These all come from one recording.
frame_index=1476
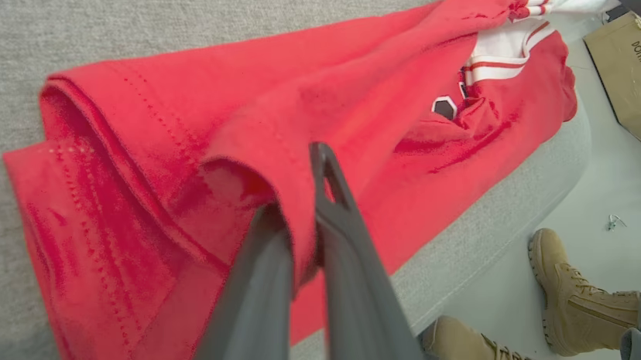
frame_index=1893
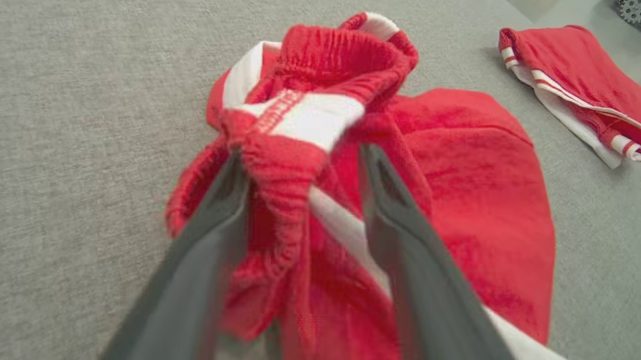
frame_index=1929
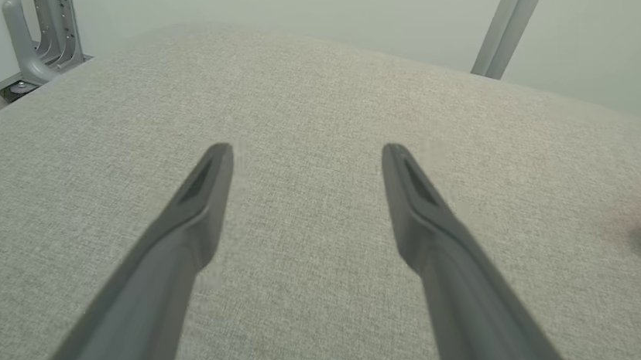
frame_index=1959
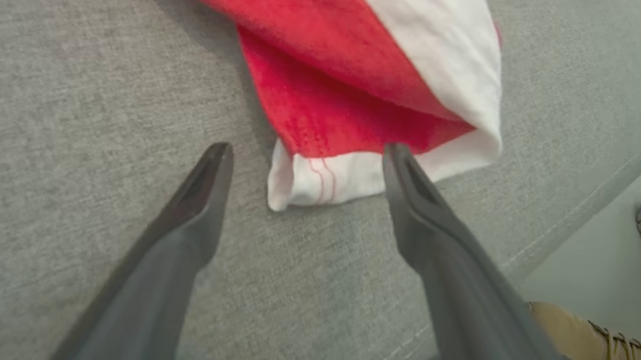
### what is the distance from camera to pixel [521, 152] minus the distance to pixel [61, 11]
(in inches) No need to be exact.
about 4 inches

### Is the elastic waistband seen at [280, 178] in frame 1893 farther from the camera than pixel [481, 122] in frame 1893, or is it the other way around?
pixel [481, 122] in frame 1893

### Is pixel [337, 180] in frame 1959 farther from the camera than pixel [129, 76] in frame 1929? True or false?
false

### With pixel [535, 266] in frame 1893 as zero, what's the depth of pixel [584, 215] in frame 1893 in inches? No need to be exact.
about 5 inches

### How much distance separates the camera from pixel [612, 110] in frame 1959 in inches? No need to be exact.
about 10 inches

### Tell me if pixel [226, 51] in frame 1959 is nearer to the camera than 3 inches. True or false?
false

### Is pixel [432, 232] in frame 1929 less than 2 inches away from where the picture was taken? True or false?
false

